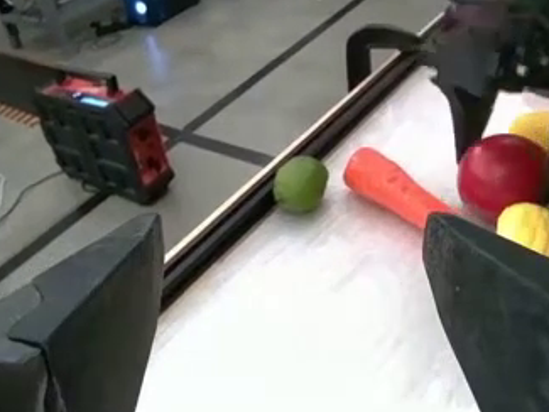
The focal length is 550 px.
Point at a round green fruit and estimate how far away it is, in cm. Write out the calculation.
Pixel: (299, 184)
Endpoints: (300, 157), (300, 211)
Apparent span = 211 − 157 = 54 px
Physical span ≈ 4.7 cm
Depth = focal length × physical span / apparent span = 550 × 4.7 / 54 = 47.9 cm
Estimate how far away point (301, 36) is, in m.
2.896
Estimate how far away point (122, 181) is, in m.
1.910
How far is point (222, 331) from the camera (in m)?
0.397
